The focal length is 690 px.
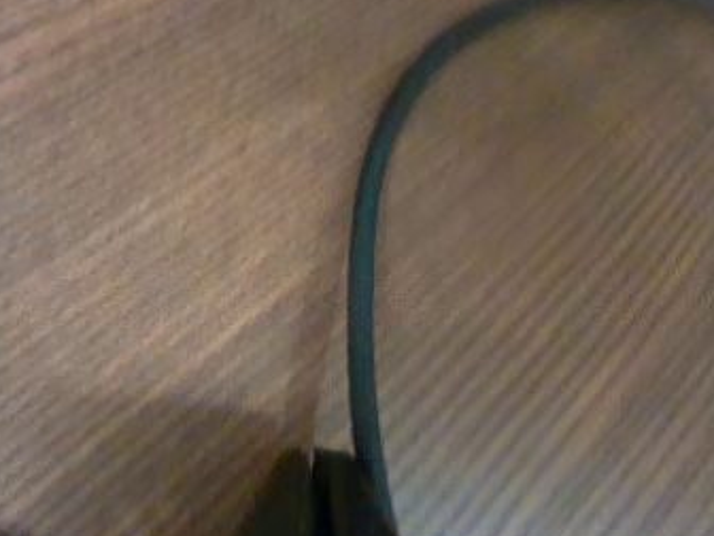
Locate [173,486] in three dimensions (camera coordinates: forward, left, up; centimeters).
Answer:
(9.4, 2.5, -3.0)

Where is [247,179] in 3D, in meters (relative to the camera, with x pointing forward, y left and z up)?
(0.107, 0.017, 0.014)

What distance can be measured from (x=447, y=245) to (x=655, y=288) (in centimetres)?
4.4

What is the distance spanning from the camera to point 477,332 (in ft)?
0.384

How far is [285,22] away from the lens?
0.377 feet

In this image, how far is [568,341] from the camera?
0.404 ft

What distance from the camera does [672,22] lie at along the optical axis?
0.150m

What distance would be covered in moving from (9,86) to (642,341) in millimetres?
115

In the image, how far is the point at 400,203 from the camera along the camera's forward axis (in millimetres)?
116

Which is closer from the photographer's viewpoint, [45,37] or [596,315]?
[45,37]

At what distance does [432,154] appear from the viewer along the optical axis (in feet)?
0.396

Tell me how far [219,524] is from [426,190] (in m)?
0.062

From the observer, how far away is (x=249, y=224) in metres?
0.106

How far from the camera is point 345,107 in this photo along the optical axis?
0.380 ft

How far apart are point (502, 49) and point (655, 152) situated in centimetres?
3.8

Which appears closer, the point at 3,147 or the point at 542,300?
the point at 3,147

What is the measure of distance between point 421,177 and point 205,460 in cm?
5.8

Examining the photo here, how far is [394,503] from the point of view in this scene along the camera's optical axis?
0.105 metres

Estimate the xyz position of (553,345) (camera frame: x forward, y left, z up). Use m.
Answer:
(0.122, -0.034, -0.013)

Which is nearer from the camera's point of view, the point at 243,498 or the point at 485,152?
the point at 243,498
